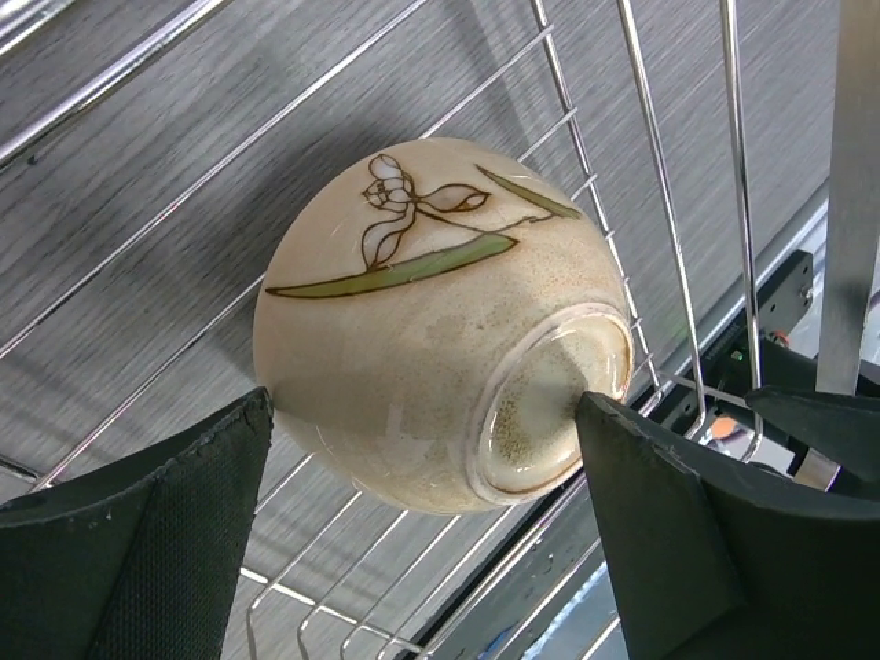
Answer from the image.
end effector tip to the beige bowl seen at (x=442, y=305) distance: 4.1 cm
